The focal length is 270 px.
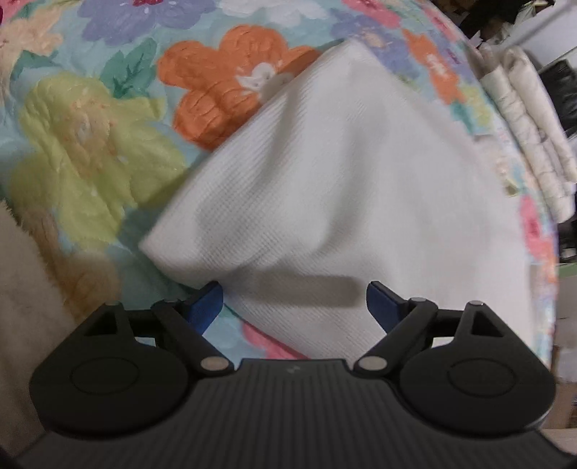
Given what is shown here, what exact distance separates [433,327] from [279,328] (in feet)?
0.29

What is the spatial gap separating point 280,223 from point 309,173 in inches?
1.56

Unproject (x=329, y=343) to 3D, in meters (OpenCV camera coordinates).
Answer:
(0.023, 0.070, 0.153)

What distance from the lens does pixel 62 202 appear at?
12.0 centimetres

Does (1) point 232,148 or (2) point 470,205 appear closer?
(1) point 232,148

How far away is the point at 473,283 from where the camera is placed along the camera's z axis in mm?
233

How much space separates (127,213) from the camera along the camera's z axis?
13.8cm

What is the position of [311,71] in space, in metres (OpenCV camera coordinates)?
(0.016, -0.126, 0.193)

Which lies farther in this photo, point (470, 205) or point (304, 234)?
point (470, 205)

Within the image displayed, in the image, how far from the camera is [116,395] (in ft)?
0.14

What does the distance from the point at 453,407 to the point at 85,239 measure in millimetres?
179

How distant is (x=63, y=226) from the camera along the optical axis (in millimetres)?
119

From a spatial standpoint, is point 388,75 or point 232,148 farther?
point 388,75

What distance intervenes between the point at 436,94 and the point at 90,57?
433 millimetres

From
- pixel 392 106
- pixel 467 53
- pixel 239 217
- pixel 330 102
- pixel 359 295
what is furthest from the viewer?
pixel 467 53

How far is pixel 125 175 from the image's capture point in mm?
139

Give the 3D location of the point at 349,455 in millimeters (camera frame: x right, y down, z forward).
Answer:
(10, 40, 34)

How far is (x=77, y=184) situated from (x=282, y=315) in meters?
0.15

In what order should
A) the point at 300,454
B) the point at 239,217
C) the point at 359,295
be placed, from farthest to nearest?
the point at 359,295
the point at 239,217
the point at 300,454

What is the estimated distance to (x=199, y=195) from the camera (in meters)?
0.13

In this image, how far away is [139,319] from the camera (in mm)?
84

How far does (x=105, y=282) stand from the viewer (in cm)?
12.5

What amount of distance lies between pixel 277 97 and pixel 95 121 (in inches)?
5.02
